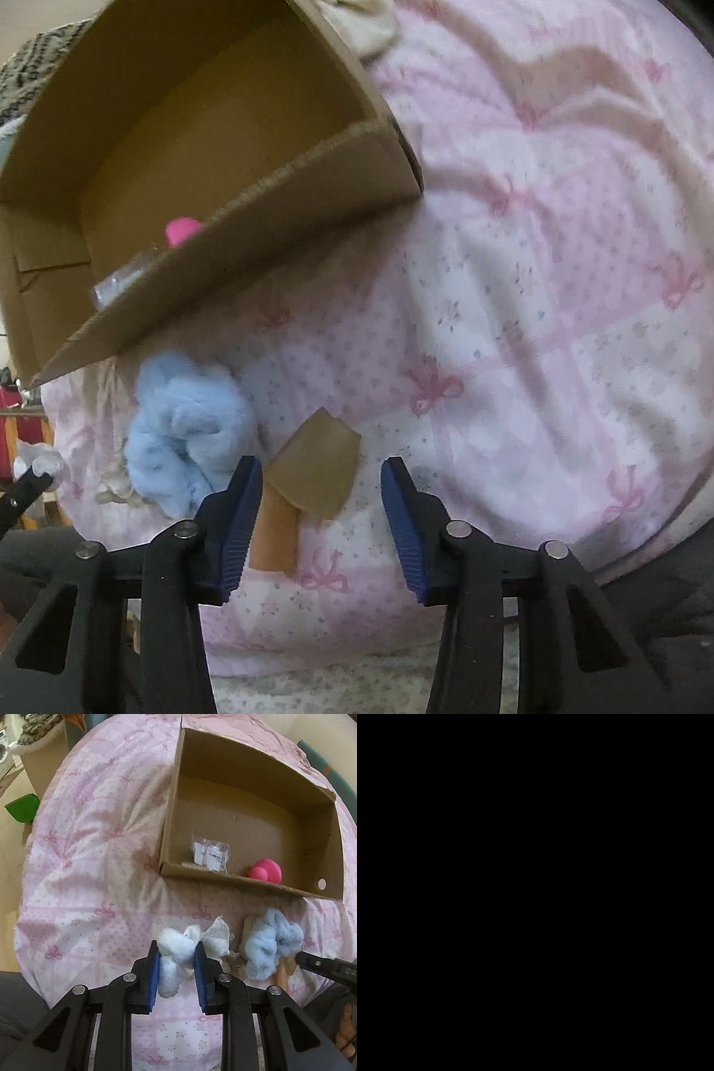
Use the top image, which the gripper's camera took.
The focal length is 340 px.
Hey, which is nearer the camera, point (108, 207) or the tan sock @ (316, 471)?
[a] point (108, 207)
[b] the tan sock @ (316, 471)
[b] the tan sock @ (316, 471)
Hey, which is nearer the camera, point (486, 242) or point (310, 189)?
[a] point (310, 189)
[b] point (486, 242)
[a] point (310, 189)
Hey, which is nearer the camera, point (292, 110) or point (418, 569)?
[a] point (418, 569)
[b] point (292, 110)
[a] point (418, 569)
